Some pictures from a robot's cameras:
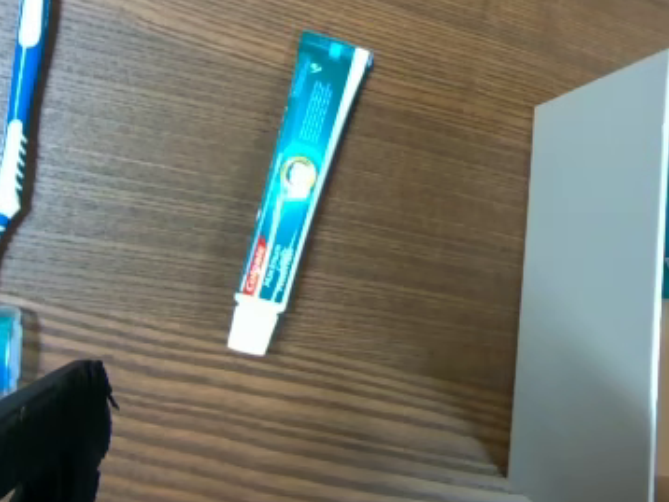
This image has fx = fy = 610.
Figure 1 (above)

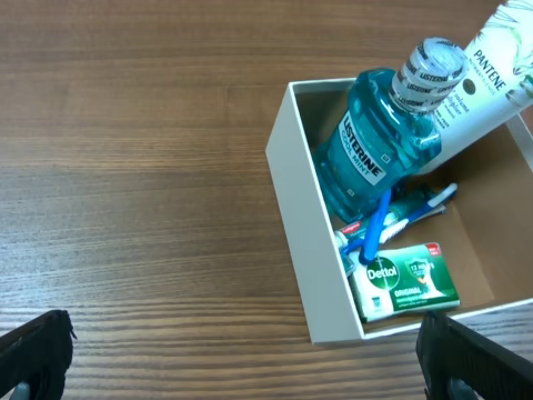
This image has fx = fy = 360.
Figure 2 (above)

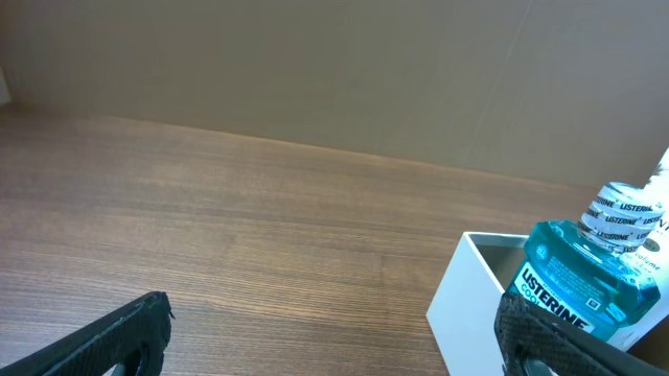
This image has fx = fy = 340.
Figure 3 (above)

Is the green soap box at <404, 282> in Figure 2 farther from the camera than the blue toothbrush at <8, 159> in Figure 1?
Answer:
Yes
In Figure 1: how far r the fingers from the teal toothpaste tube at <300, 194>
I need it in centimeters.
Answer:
17.0 cm
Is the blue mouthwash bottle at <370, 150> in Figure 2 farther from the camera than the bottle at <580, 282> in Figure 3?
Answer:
Yes
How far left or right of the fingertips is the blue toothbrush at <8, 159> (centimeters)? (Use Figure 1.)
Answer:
Left by 15.4 cm
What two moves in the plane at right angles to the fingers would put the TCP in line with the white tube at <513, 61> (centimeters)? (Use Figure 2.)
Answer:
Right by 16.9 cm; up by 5.2 cm
